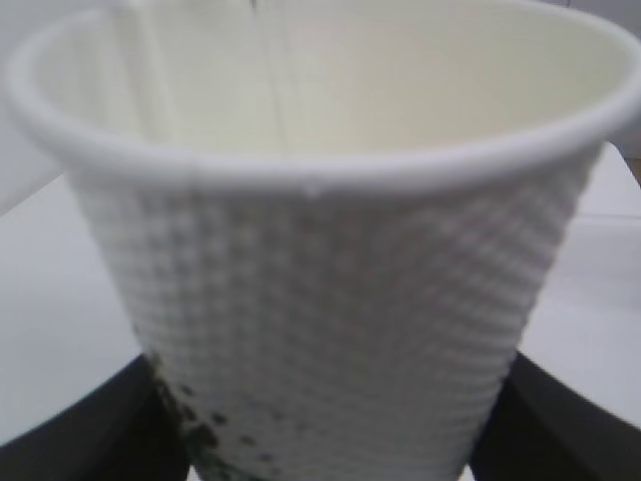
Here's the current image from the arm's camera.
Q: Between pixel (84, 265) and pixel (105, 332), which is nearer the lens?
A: Pixel (105, 332).
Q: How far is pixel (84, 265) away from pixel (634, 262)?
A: 41.4 centimeters.
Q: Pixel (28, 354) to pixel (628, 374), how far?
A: 36.1 centimeters.
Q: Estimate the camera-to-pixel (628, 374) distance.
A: 27.7 centimeters.
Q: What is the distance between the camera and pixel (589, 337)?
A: 30.1 centimeters.
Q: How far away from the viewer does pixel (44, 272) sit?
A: 39.0 centimeters.
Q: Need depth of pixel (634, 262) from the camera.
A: 35.7 centimeters.
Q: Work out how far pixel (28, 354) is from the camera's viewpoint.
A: 31.8 centimeters.
